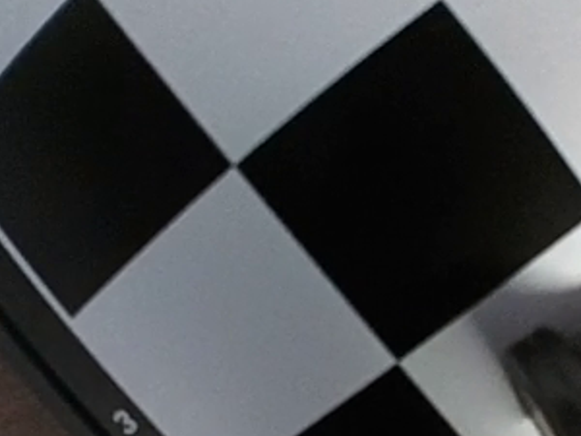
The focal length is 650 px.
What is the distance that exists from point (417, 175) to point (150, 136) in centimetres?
3.3

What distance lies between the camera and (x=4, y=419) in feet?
0.363

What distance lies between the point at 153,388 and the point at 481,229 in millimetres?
48

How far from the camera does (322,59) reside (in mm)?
75

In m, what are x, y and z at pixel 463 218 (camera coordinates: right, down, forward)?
(0.020, 0.000, 0.075)

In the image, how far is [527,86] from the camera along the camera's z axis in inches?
2.81

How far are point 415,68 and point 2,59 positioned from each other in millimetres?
55

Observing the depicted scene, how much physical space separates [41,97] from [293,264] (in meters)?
0.040

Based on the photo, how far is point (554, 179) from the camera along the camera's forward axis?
0.072 m

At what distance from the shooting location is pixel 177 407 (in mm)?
86

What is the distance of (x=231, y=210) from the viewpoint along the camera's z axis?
3.15 inches

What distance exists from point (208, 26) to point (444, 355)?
0.050 m

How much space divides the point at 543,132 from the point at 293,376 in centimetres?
4.3

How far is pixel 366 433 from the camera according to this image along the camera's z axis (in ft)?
0.268

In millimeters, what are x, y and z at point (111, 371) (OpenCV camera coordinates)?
(-25, 20, 87)

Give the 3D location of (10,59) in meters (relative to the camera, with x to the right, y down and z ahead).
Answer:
(-0.038, -0.022, 0.083)

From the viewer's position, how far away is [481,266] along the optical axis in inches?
2.98

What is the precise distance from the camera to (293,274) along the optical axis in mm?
80
